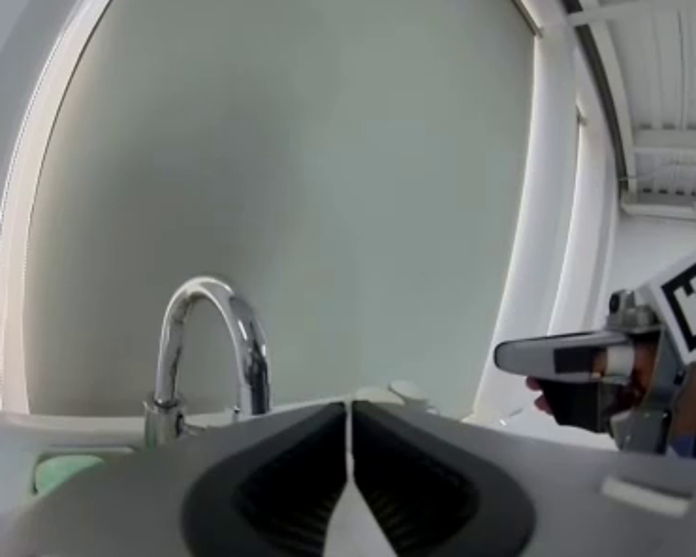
1. Depth reading at point 207,72? In inches, please. Number only.
15.1
2. Verify: point 510,302 has smaller depth from the camera than point 281,32. Reply YES or NO.
NO.
3. How distant is point 228,375 from point 510,302? In inches, please. Number only.
47.8
